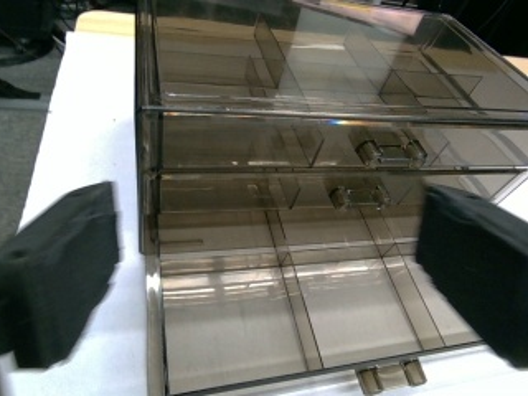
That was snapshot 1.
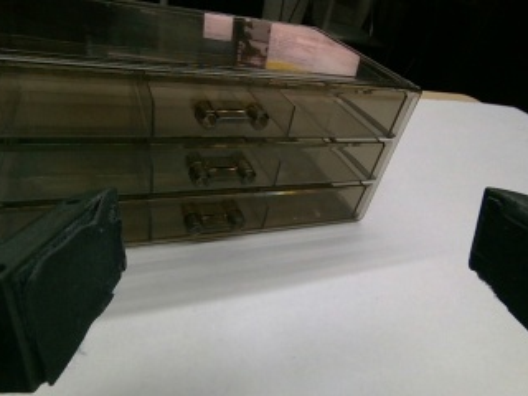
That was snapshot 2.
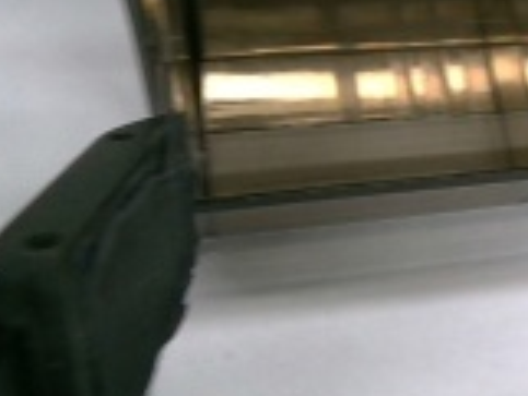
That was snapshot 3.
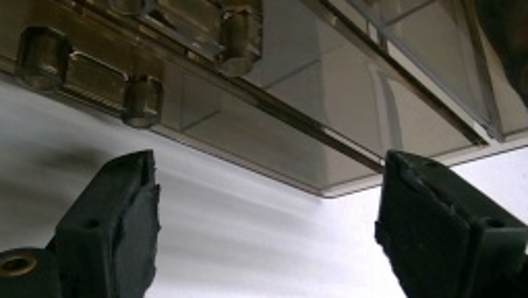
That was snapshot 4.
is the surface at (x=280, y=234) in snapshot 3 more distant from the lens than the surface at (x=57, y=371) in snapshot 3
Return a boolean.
True
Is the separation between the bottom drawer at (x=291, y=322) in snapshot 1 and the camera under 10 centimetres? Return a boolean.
False
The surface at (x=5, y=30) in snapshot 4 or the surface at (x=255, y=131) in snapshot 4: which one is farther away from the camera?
The surface at (x=255, y=131) in snapshot 4
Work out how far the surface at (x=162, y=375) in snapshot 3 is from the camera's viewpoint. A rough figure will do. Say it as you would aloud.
Sixteen centimetres
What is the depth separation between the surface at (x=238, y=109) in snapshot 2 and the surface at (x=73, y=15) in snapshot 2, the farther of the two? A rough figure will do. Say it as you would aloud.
Seven centimetres
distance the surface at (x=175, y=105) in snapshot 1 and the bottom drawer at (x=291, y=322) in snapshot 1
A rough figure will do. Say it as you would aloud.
Thirteen centimetres
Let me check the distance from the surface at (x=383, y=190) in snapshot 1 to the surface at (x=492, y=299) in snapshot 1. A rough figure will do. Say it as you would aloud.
Thirteen centimetres
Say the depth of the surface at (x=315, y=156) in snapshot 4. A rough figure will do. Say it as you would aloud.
Fifteen centimetres
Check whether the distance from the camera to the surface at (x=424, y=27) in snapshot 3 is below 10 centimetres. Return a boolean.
False
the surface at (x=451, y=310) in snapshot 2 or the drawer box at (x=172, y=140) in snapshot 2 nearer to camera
The drawer box at (x=172, y=140) in snapshot 2
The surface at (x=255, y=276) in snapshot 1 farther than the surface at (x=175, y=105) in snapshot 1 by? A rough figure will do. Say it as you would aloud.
Eight centimetres
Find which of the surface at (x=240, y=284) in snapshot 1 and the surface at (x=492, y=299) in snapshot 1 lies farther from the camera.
The surface at (x=240, y=284) in snapshot 1
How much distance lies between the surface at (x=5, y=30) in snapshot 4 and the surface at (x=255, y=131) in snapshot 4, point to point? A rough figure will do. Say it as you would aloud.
Seven centimetres
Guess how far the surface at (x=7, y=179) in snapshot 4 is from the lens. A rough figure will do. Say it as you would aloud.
Ten centimetres
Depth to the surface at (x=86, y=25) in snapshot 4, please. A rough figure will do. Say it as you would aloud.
Nine centimetres
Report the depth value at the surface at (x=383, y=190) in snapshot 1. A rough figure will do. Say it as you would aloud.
Twenty centimetres
